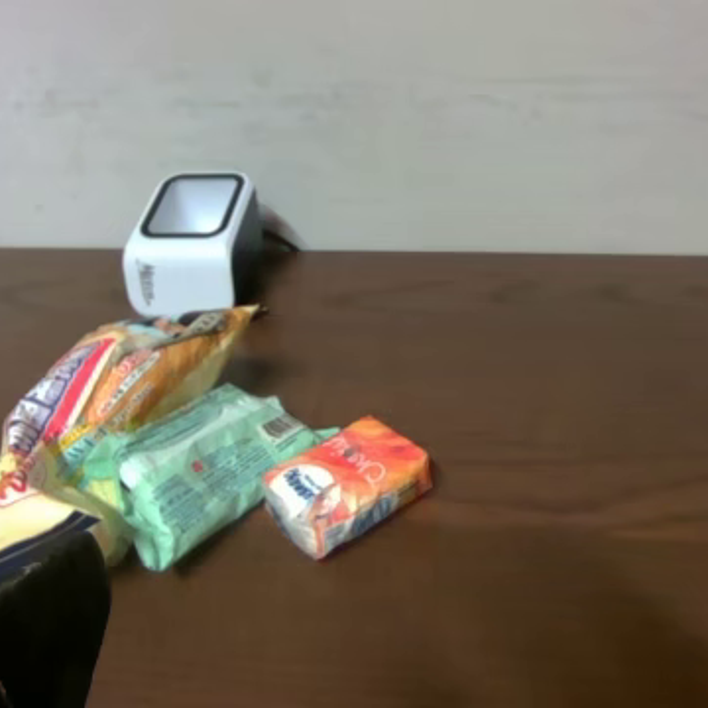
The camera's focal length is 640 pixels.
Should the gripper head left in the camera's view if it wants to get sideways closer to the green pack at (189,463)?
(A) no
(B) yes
B
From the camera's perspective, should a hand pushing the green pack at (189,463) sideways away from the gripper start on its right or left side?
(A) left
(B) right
B
